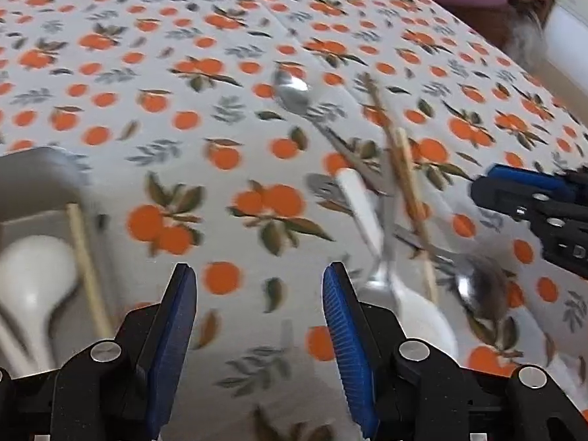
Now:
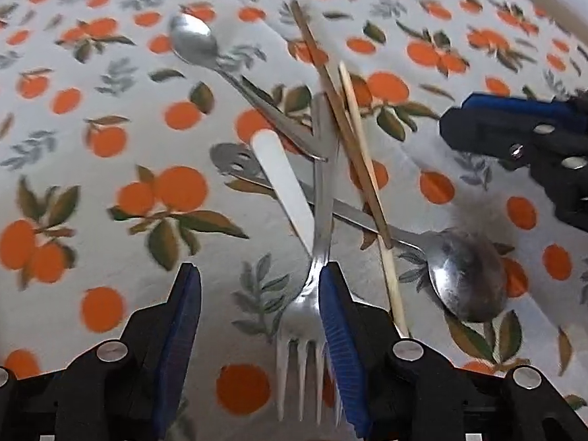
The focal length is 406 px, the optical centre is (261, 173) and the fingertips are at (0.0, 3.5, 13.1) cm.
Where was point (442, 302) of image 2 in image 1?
[463, 301]
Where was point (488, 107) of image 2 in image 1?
[504, 177]
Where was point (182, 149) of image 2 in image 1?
[284, 173]
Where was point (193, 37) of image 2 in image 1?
[295, 92]
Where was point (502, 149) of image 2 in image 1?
[510, 208]
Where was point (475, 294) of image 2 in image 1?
[485, 303]
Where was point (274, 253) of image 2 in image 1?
[351, 253]
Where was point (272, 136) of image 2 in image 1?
[352, 173]
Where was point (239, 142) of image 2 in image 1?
[327, 174]
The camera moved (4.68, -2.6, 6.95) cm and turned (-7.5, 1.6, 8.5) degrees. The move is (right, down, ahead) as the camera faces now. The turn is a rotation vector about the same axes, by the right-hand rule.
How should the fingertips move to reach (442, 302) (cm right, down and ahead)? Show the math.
In image 1: (463, 301)
Lens distortion: large, but it has little effect on this depth
Without the rotation = (463, 301) rotated by (7.5, -1.6, -8.5) degrees = (456, 215)
Parallax in y = 215 − 302 = -87 px
Pixels from centre = 215 − 173 = 42 px
Depth = (focal length × move down − pixels from centre × move ahead) / parallax = (406 × (-2.6) − 42 × 6.95) / (-87) = (-1055.6 − 291.9) / (-87) = -1347.5 / (-87) = 15.5 cm
Right of the camera ≈ 7.7 cm
Down from the camera ≈ 5.5 cm
Offset = (right, down, depth) − fingertips = (7.7, 5.5, 15.5) − (0.0, 3.5, 13.1) = (7.7, 2.0, 2.4) cm
Would the fingertips close on that exact spot? no
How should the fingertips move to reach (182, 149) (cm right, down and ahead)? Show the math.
In image 1: (284, 173)
Lens distortion: small
Without the rotation = (284, 173) rotated by (7.5, -1.6, -8.5) degrees = (269, 117)
Parallax in x = 269 − 182 = 87 px
Pixels from centre = 269 − 261 = 8 px
Depth = (focal length × move right − pixels from centre × move ahead) / parallax = (406 × 4.68 − 8 × 6.95) / 87 = (1900.08 − 55.6) / 87 = 1844.48 / 87 = 21.2 cm
Right of the camera = (x − centre x) × depth / focal length = (182 − 261) × 21.2 / 406 = -4.1 cm
Down from the camera = (y − centre y) × depth / focal length = (149 − 173) × 21.2 / 406 = -1.3 cm
Offset = (right, down, depth) − fingertips = (-4.1, -1.3, 21.2) − (0.0, 3.5, 13.1) = (-4.1, -4.8, 8.1) cm
Would the fingertips close on that exact spot? no
